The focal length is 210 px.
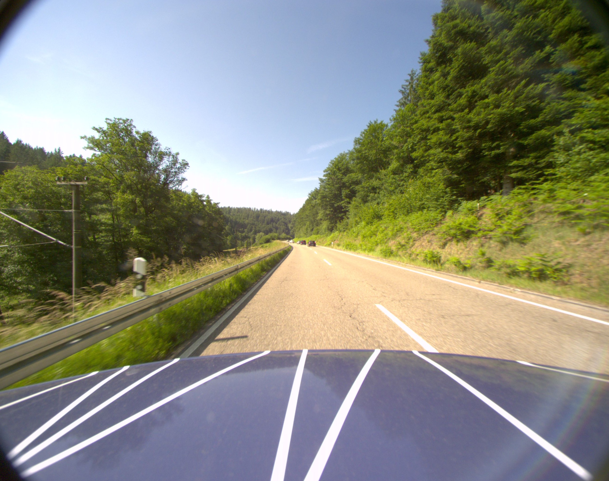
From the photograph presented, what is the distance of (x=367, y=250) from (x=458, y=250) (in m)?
10.1

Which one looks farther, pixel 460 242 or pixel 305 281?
pixel 460 242

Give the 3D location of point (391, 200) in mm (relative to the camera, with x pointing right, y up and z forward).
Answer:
(9850, 4818, 24511)

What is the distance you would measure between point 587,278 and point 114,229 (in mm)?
48427

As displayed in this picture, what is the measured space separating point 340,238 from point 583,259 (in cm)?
3443

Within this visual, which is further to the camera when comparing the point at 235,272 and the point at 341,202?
the point at 341,202

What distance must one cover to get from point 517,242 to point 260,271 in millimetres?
10059

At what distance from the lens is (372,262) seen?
14572mm

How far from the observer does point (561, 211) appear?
678 cm

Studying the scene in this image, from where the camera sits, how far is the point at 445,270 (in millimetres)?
9081

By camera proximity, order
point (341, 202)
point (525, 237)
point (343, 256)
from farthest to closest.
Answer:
point (341, 202), point (343, 256), point (525, 237)

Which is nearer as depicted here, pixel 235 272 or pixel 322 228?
pixel 235 272

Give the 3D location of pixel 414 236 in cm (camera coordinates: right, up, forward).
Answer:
(695, 41, 1368)

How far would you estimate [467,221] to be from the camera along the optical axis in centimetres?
925

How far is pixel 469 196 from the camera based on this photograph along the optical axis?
1725 centimetres

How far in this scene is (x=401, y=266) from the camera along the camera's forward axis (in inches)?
482

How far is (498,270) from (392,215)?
1855 cm

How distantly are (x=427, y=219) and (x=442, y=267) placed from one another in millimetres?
5266

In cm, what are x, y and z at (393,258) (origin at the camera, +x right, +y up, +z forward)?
(589, -102, 1430)

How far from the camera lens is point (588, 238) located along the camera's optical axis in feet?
18.1

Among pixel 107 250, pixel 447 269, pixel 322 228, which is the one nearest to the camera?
pixel 447 269

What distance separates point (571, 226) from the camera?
20.5 feet

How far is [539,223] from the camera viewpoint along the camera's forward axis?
7335 mm
